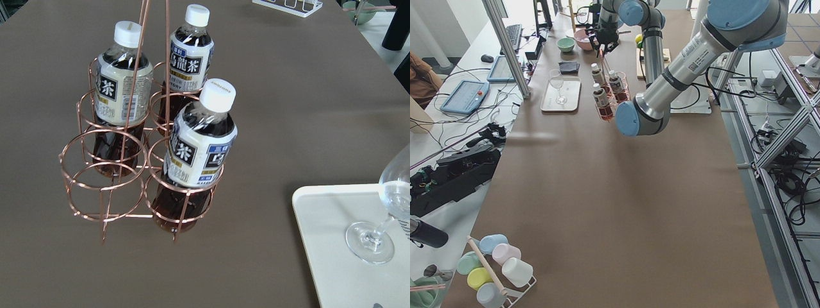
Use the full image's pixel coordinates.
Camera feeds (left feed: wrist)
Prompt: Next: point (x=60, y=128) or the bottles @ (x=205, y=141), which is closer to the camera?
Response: The bottles @ (x=205, y=141).

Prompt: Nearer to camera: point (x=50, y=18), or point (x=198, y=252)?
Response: Point (x=198, y=252).

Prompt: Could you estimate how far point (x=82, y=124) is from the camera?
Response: 25.7 in.

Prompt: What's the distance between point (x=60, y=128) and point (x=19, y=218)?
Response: 8.8 in.

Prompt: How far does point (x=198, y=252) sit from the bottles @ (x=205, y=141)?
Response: 9.4 in.

